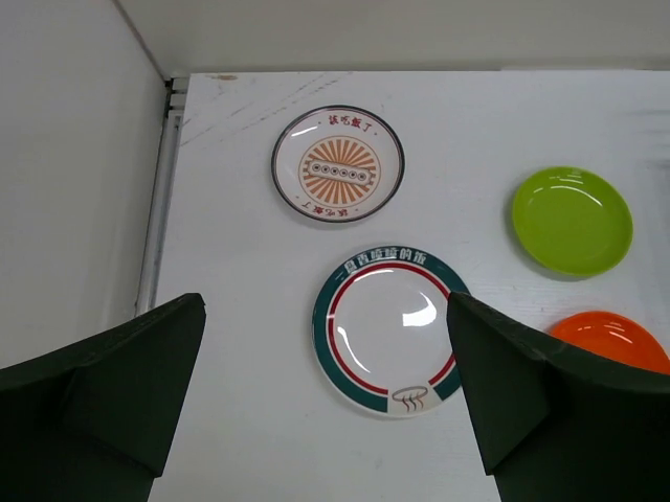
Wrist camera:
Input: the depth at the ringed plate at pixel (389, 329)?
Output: The distance between the lens and the ringed plate at pixel (389, 329) is 19.4 inches.
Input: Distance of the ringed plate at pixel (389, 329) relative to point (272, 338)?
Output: Straight-line distance, point (272, 338) to the ringed plate at pixel (389, 329): 5.6 inches.
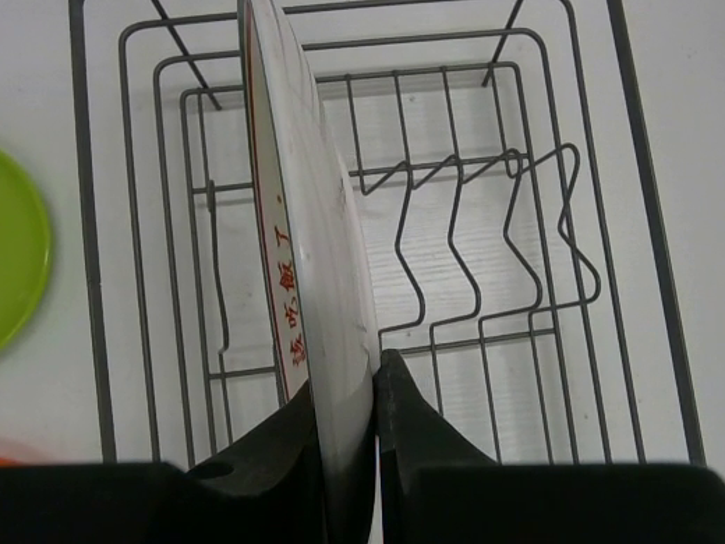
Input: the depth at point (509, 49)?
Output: The distance between the lens and point (509, 49) is 14.5 inches.
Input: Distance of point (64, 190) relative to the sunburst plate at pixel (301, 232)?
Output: Straight-line distance, the sunburst plate at pixel (301, 232) to point (64, 190): 12.1 inches.
